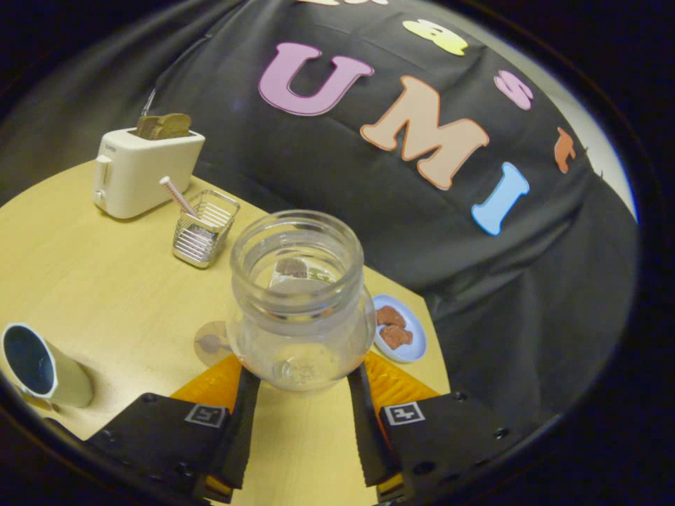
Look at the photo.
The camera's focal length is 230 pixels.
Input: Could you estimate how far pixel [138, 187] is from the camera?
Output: around 0.266 meters
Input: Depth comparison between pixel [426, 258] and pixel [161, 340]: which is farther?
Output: pixel [426, 258]
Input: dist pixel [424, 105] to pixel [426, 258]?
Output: around 0.591 meters
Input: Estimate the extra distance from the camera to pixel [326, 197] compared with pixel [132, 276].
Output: around 0.477 meters
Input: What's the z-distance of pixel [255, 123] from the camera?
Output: around 0.586 meters
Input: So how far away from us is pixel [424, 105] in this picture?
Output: around 0.517 meters
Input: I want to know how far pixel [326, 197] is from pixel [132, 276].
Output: around 0.590 meters
